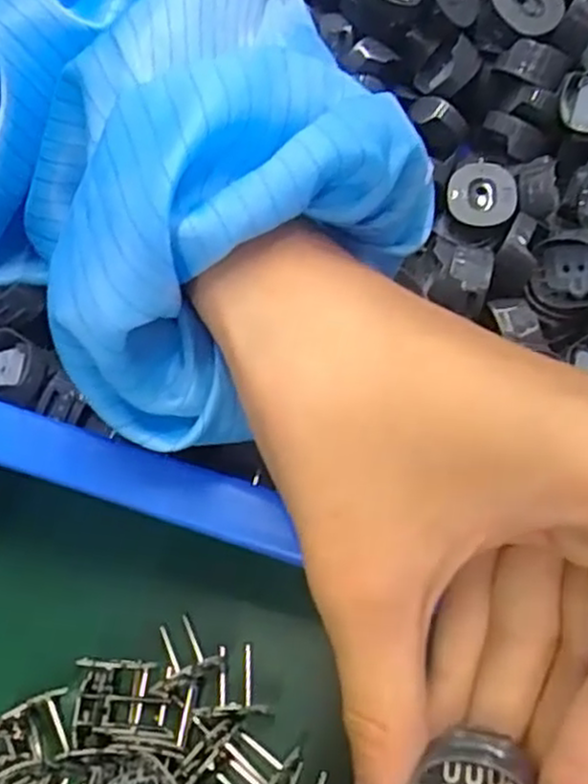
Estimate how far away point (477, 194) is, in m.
0.262
